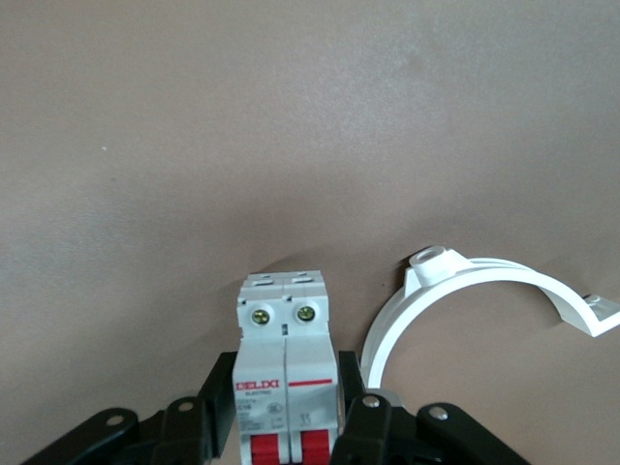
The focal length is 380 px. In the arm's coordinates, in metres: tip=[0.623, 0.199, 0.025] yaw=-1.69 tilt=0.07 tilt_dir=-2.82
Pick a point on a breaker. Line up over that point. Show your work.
Breaker: pixel (285, 373)
Where the gripper would land: (287, 370)
Offset right in the picture ≈ 0.001 m
Offset up in the picture ≈ 0.017 m
Picture right, in the arm's axes = (cos(yaw), sin(yaw)) = (cos(-1.69), sin(-1.69)) = (-0.119, -0.993)
Picture up, in the arm's axes = (-sin(yaw), cos(yaw)) = (0.993, -0.119)
Move = offset right × picture right + offset up × picture up = 0.001 × (-0.119, -0.993) + 0.017 × (0.993, -0.119) = (0.017, -0.003) m
Target = tip + move = (0.623, 0.199) + (0.017, -0.003) = (0.640, 0.196) m
Distance to move = √(0.017² + (-0.003)²) = 0.017 m
Lined up already (within 0.02 m)? 0.017 < 0.02, so yes
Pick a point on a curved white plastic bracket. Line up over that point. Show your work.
Curved white plastic bracket: pixel (440, 271)
Where the gripper would land: (287, 370)
Offset right in the picture ≈ 0.071 m
Offset up in the picture ≈ 0.039 m
Picture right, in the arm's axes = (cos(yaw), sin(yaw)) = (cos(-1.69), sin(-1.69)) = (-0.119, -0.993)
Picture up, in the arm's axes = (-sin(yaw), cos(yaw)) = (0.993, -0.119)
Move = offset right × picture right + offset up × picture up = 0.071 × (-0.119, -0.993) + 0.039 × (0.993, -0.119) = (0.030, -0.075) m
Target = tip + move = (0.623, 0.199) + (0.030, -0.075) = (0.653, 0.124) m
Distance to move = √(0.030² + (-0.075)²) = 0.081 m
Lined up already (within 0.02 m)? 0.081 ≥ 0.02, so no
